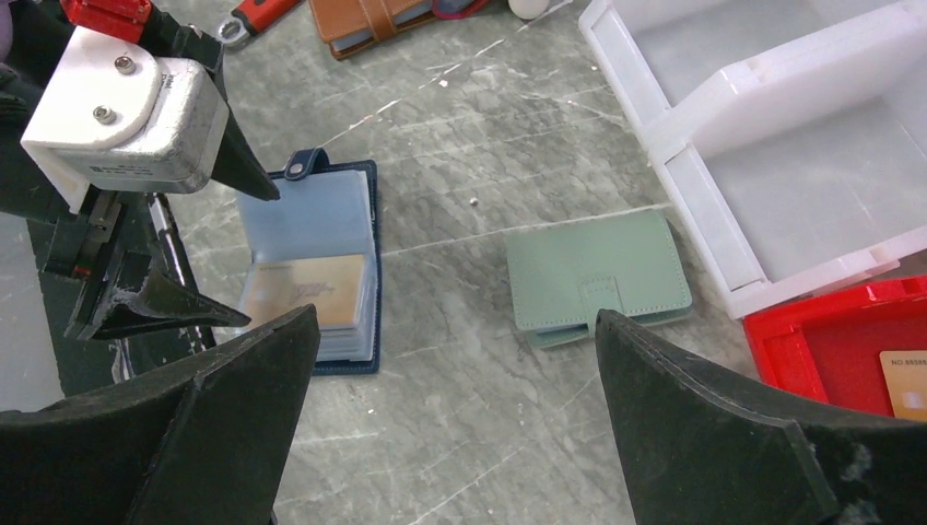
Q1. In the horizontal range covered by the brown wallet at (355, 22) and the grey-green wallet at (594, 265), is the brown wallet at (355, 22) at the right or left end?
A1. left

Q2. Hand placement for shoving the brown wallet at (355, 22) toward the gripper: left or right side of it, from the camera's view?
A2. left

